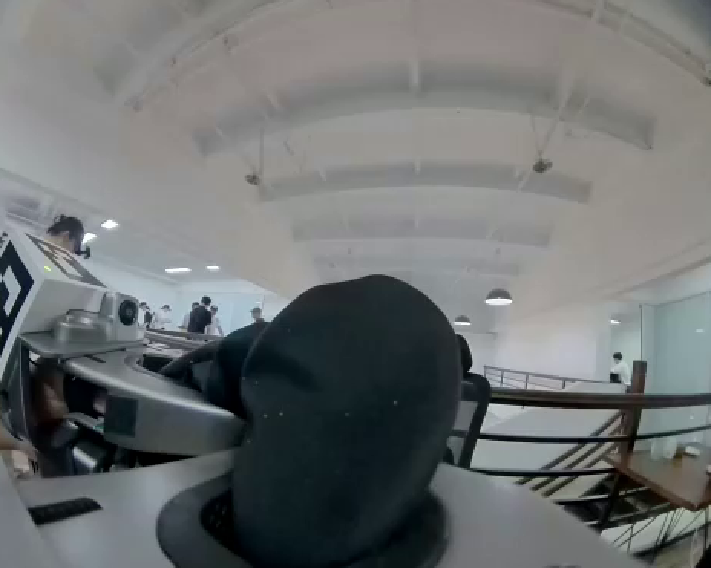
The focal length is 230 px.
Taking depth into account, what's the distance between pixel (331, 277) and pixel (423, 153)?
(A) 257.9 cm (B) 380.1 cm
B
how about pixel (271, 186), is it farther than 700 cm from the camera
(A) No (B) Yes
A
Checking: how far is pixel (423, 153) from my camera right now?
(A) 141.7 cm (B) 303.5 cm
B
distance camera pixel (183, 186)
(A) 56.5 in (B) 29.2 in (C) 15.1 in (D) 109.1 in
D
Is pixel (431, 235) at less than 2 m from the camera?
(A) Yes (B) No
B
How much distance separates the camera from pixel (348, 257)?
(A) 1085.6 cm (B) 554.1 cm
B
